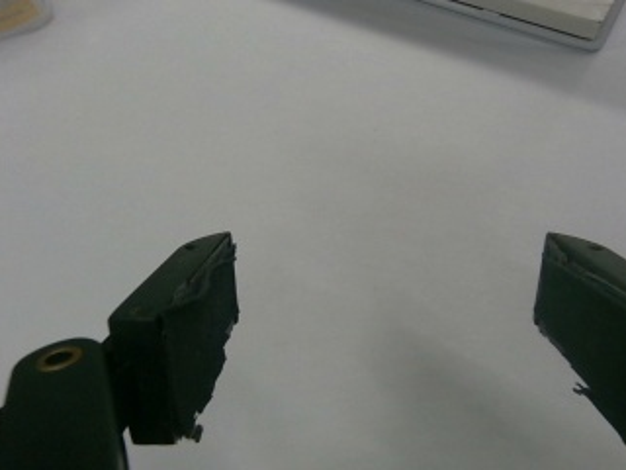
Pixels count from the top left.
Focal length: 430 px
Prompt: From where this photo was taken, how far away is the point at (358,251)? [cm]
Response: Roughly 16.7 centimetres from the viewpoint.

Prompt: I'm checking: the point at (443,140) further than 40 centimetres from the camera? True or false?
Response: false

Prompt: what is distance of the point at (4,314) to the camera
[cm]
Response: Approximately 17.1 centimetres.

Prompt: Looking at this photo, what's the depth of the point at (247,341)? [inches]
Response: About 6.1 inches.

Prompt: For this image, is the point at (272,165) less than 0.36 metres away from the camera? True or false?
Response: true

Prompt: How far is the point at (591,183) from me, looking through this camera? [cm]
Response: 16.8 centimetres from the camera.

